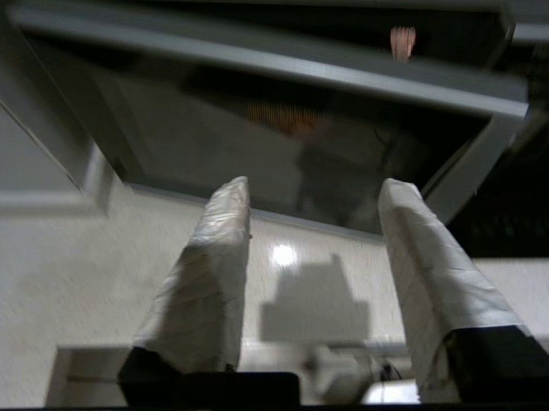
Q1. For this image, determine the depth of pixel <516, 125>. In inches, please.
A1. Roughly 10.1 in from the viewpoint.

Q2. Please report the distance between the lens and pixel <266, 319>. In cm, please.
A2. Pixel <266, 319> sits about 44.9 cm away.

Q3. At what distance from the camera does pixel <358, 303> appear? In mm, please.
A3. The camera is 460 mm from pixel <358, 303>.

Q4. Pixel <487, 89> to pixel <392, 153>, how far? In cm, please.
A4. About 8.8 cm apart.

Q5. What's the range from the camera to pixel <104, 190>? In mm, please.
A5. Maybe 489 mm.

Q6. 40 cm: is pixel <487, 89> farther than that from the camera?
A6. nope

